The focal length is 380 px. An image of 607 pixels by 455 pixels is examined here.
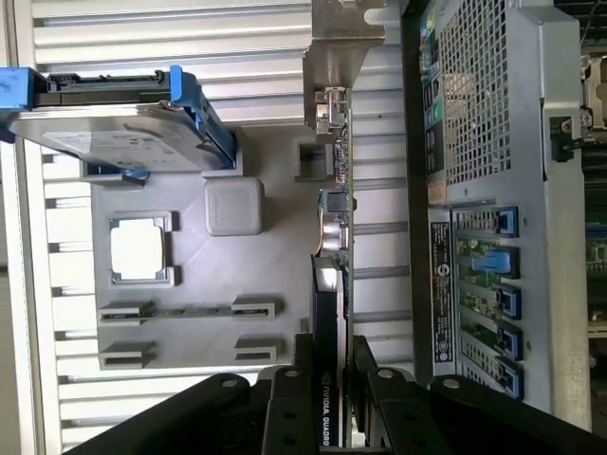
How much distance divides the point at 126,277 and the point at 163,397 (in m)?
0.12

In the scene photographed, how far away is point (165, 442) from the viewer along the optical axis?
0.09 m

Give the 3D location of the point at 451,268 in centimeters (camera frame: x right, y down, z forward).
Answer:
(12.3, 3.1, 31.2)

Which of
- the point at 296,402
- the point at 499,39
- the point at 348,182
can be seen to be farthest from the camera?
the point at 499,39

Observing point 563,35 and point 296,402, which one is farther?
point 563,35

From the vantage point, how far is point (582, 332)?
0.16 m

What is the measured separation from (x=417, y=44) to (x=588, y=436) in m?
0.30

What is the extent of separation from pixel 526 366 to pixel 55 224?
36.7 centimetres

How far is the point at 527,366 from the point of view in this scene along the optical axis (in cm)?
17.9

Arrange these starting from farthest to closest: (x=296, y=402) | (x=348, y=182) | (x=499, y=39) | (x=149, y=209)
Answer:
(x=149, y=209)
(x=499, y=39)
(x=348, y=182)
(x=296, y=402)

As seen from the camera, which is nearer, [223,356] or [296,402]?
[296,402]

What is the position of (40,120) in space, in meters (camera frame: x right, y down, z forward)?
(-0.128, -0.054, 0.180)

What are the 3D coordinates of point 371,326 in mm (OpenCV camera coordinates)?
(60, 85, 333)

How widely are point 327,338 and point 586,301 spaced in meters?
0.12

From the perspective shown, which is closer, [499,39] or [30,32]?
[499,39]

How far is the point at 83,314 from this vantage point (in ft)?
1.08

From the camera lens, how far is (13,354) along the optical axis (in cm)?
34.0

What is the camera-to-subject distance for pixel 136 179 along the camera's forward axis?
1.005 feet

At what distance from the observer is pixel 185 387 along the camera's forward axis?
0.33 meters

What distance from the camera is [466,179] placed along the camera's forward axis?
0.24m

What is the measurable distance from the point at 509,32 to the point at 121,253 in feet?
1.00

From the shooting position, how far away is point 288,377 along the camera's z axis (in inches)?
4.45

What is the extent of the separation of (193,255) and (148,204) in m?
0.06
